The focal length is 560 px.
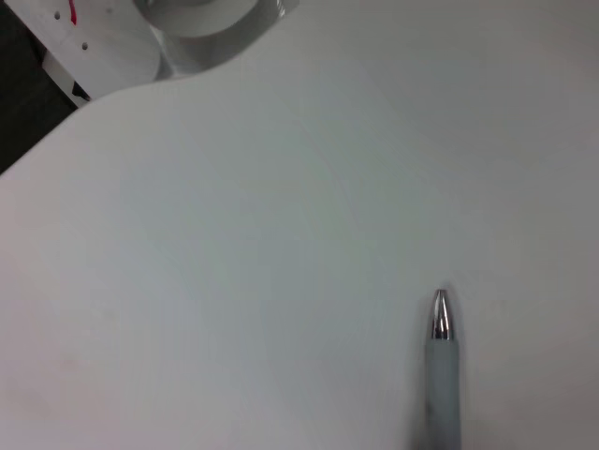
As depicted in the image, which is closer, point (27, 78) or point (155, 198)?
point (155, 198)

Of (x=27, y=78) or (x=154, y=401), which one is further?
(x=27, y=78)

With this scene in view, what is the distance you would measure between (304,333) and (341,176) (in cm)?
5.8

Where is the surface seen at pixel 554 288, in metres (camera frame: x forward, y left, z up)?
(0.200, -0.087, -0.022)

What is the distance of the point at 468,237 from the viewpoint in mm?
203

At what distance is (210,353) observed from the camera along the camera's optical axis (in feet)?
0.650

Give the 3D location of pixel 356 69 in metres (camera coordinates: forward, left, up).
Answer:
(0.212, -0.019, 0.058)

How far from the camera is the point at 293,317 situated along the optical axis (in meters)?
0.199

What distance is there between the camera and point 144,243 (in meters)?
0.204

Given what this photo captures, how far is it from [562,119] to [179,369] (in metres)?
0.163

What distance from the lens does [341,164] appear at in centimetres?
20.6

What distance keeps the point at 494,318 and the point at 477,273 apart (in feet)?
0.054

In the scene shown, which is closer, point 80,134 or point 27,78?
point 80,134

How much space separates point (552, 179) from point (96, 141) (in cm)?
16.6

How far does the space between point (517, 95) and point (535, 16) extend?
32 mm

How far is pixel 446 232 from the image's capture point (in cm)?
20.3

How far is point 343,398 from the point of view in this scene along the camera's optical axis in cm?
19.5

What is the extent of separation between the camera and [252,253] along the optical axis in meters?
0.202

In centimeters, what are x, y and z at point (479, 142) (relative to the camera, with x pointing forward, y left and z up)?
(20.7, -6.3, 3.0)

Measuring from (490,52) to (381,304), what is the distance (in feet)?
0.333

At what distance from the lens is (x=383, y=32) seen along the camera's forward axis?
0.214 metres
